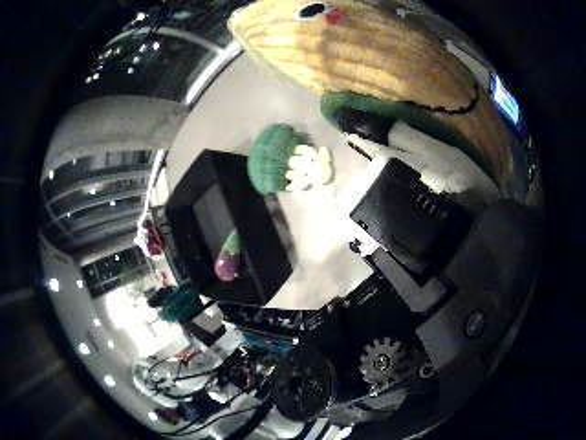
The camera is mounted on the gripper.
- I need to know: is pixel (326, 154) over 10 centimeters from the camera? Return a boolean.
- true
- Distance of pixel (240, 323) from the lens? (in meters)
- 0.55 meters
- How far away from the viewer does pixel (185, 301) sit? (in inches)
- 64 inches
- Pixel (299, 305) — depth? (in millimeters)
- 408 millimeters
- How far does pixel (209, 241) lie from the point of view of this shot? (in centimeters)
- 54 centimeters
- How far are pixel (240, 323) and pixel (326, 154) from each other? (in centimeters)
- 79 centimeters
